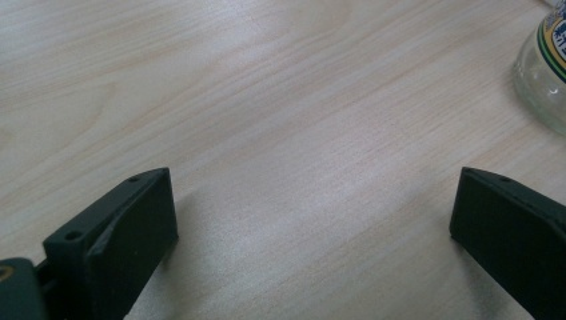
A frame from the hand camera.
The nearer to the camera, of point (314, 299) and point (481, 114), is point (314, 299).
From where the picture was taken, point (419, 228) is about 97 mm away.
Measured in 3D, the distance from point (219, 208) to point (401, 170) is 67 mm.
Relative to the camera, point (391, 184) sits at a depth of 104 mm.
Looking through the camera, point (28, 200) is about 100 mm away.
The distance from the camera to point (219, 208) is 100 mm.
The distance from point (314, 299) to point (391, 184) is 48 mm.
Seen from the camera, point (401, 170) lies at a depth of 107 mm.
